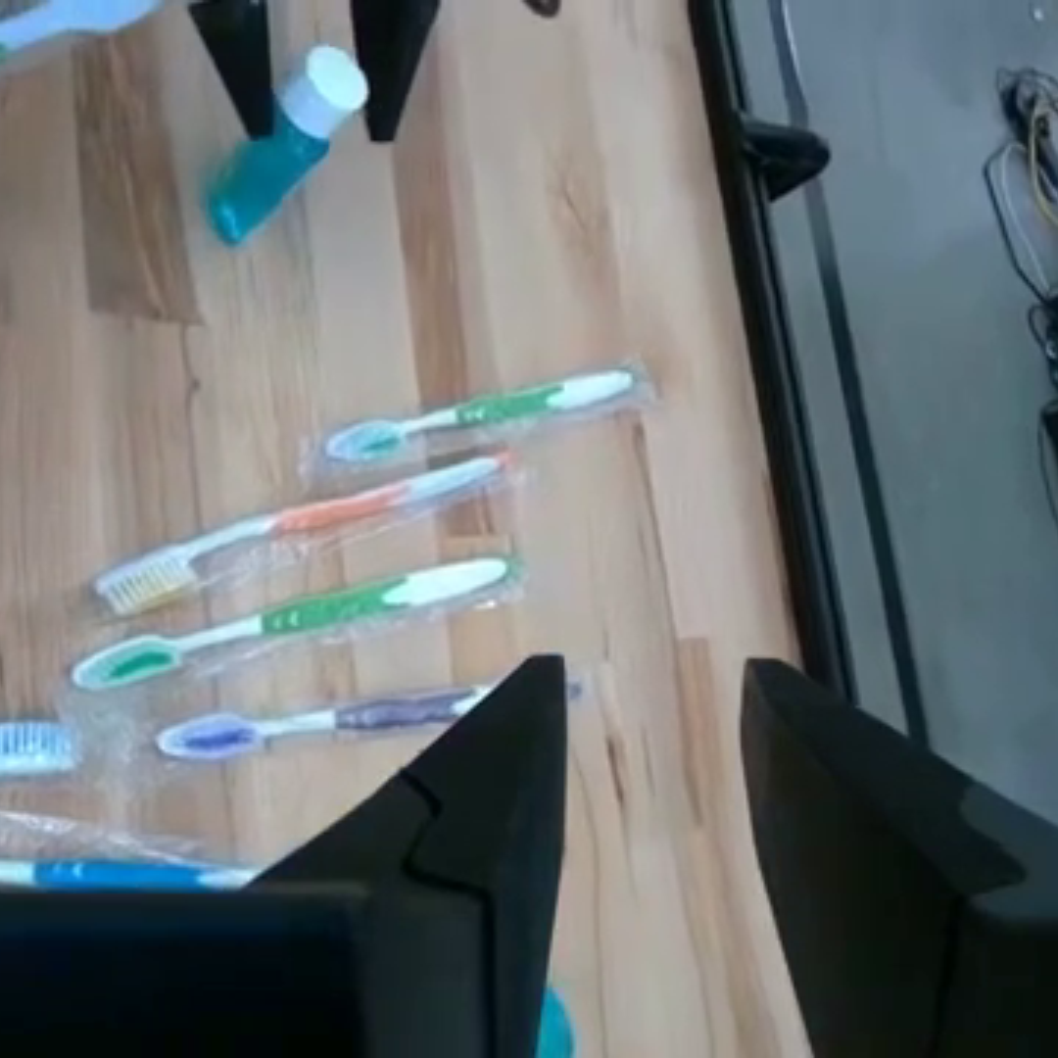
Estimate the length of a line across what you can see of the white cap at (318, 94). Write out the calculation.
True span ~ 2.9 cm
Endpoints: (292, 121), (354, 59)
Apparent span = sqrt((354 - 292)**2 + (121 - 59)**2) = 88 px
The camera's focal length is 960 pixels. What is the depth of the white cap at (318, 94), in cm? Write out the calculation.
Depth = focal length * true span / apparent span = 960 * 2.9 / 88 = 31.6 cm
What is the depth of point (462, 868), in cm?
6.1
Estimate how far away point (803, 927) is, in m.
0.09
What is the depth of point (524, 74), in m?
0.49
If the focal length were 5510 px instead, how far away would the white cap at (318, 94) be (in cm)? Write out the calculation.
Depth = focal length * true span / apparent span = 5510 * 2.9 / 88 = 181.6 cm
